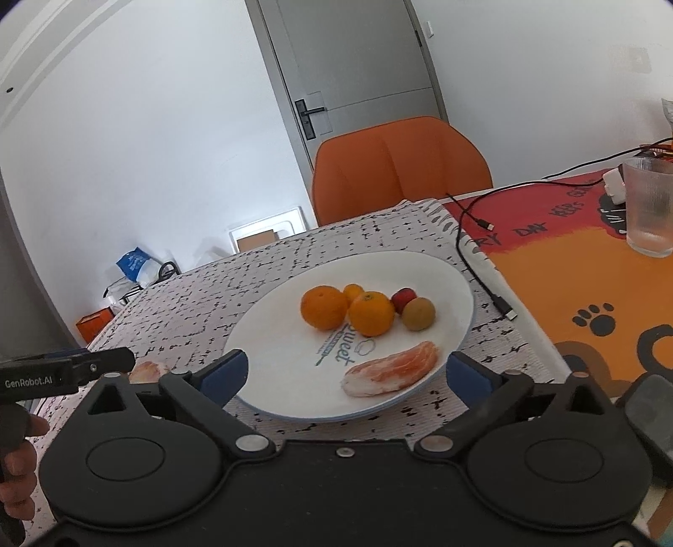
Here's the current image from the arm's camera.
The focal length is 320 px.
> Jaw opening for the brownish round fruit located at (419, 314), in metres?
0.028 m.
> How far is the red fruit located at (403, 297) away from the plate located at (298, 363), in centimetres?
10.4 cm.
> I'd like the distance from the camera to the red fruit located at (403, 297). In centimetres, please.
26.0 cm.
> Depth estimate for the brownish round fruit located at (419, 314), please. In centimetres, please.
23.9 cm.
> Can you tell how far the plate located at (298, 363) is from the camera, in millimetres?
255 mm.
